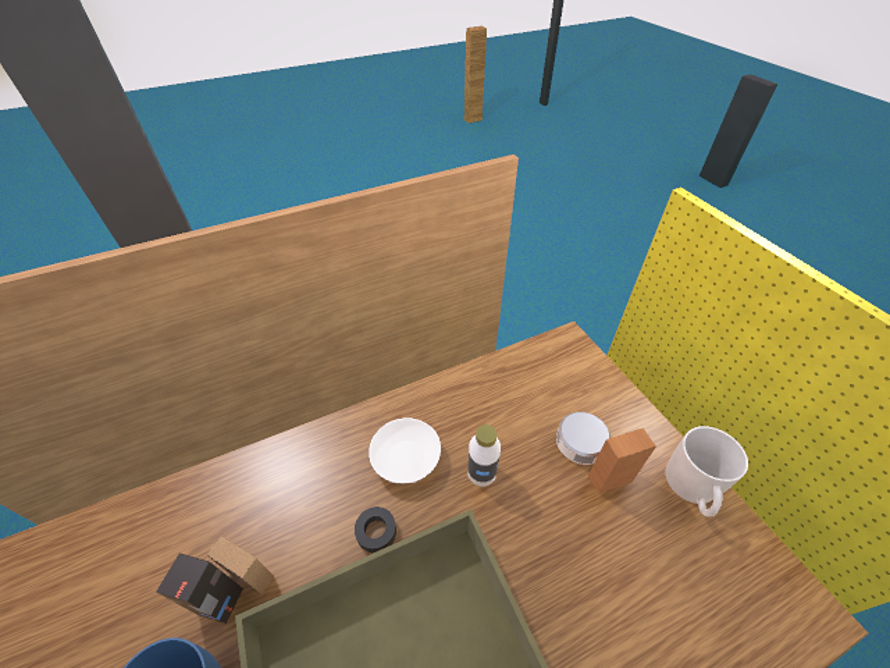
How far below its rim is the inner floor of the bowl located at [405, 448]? 3 centimeters
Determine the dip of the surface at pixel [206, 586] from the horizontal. 90°
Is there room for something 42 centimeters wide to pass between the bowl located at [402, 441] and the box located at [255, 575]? nope
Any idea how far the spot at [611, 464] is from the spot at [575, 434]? 10 centimeters
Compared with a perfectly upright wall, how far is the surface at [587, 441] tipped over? 90°
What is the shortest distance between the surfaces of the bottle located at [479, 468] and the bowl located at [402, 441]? 5 centimeters
